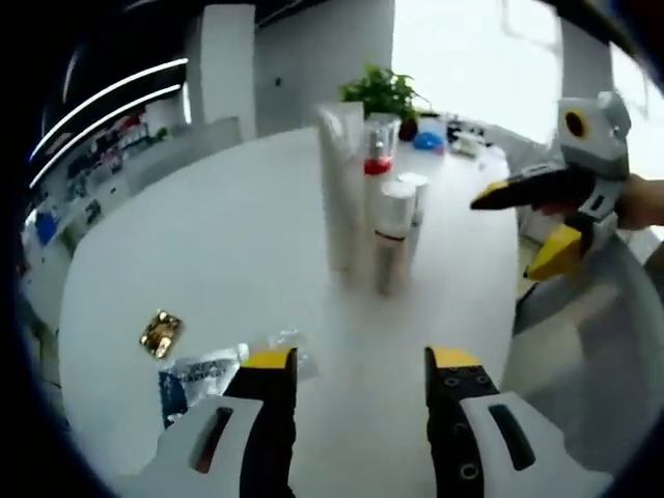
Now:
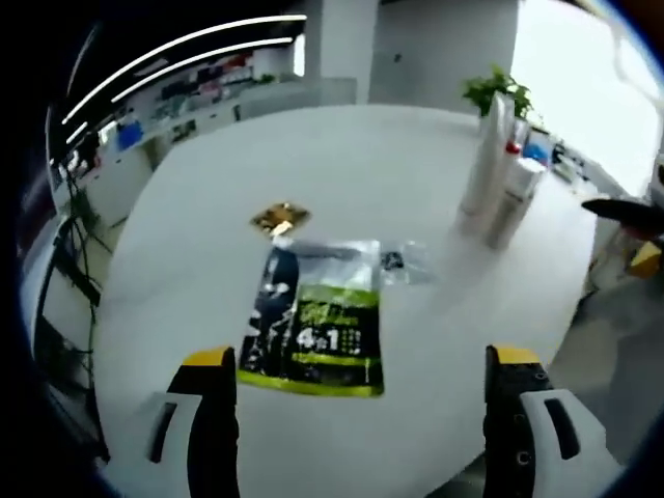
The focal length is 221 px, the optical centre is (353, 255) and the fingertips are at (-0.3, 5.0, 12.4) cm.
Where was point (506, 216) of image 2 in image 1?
[389, 262]
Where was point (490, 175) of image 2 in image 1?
[350, 216]
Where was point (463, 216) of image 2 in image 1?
[337, 274]
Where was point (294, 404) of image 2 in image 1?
out of view
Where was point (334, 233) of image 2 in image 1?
[209, 341]
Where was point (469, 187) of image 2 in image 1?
[329, 239]
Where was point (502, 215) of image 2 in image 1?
[383, 261]
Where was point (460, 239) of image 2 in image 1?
[342, 301]
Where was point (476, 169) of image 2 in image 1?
[329, 215]
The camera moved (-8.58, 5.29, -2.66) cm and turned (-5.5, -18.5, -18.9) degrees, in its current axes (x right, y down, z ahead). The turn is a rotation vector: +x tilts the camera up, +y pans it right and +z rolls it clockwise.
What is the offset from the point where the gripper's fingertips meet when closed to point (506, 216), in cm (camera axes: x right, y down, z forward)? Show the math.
Same point in image 1: (389, 262)
Lens distortion: too large to triangulate
Depth by eye ≈ 21.3 cm
Right of the camera ≈ 18.1 cm
Down from the camera ≈ -4.6 cm
Offset = (right, down, depth) - fingertips = (18.1, -4.6, 21.3) - (-0.3, 5.0, 12.4) = (18.4, -9.6, 8.9) cm
Between the fingers? no
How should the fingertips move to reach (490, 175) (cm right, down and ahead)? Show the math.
Same point in image 1: (350, 216)
Lens distortion: too large to triangulate
Depth by eye ≈ 20.7 cm
Right of the camera ≈ 15.7 cm
Down from the camera ≈ -9.1 cm
Offset = (right, down, depth) - fingertips = (15.7, -9.1, 20.7) - (-0.3, 5.0, 12.4) = (16.0, -14.1, 8.3) cm
Between the fingers? no
